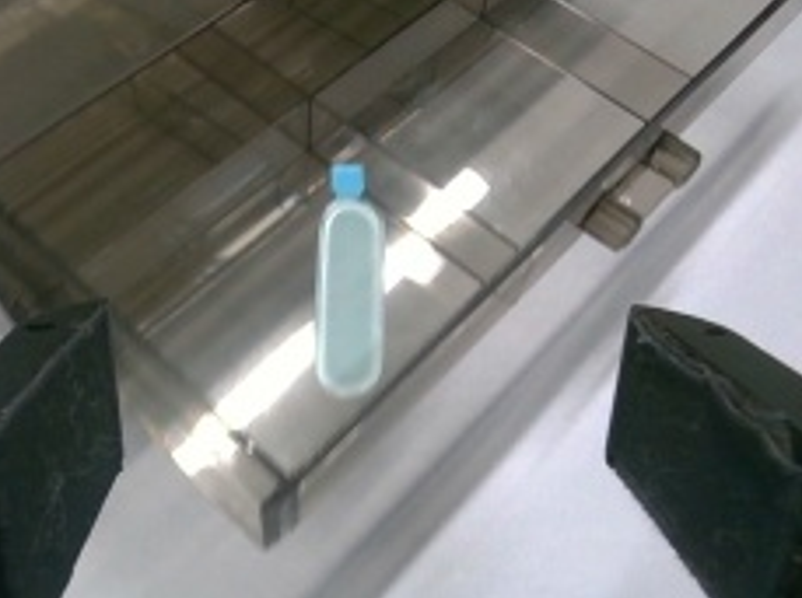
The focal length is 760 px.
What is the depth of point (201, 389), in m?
0.20
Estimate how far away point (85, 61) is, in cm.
14.7
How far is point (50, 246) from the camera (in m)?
0.23
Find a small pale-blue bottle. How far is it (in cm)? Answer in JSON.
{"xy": [348, 288], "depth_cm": 21.6}
